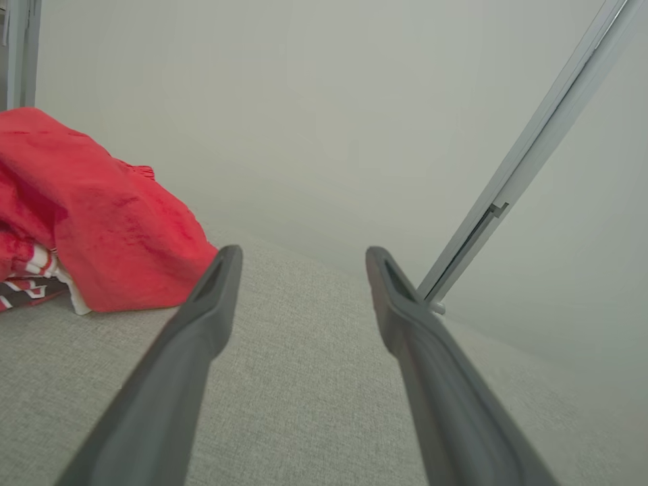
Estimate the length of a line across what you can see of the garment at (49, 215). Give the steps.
Actual size ≈ 13.7 cm
Endpoints: (47, 114), (51, 298)
Size in the image = √((51 - 47)² + (298 - 114)²) = 184 px
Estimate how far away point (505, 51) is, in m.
0.558
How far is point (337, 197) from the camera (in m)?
0.706
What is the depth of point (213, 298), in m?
0.084
